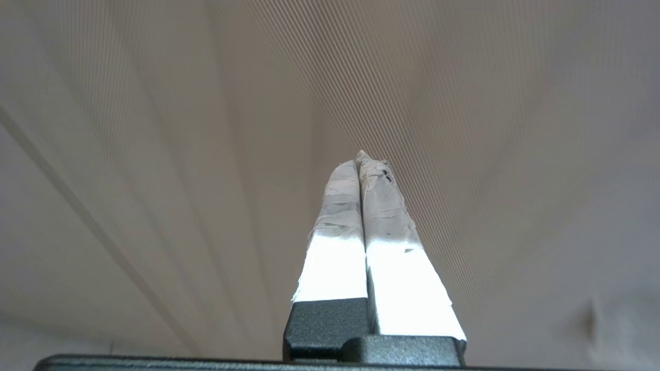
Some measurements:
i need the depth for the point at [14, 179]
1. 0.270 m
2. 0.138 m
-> 1. 0.270 m
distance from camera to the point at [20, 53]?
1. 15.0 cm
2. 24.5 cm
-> 2. 24.5 cm
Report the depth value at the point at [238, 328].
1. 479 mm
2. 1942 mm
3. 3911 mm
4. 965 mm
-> 1. 479 mm
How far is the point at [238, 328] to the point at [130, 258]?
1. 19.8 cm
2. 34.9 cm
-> 1. 19.8 cm
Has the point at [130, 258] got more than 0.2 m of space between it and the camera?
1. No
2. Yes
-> 2. Yes
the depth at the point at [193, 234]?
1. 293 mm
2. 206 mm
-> 1. 293 mm
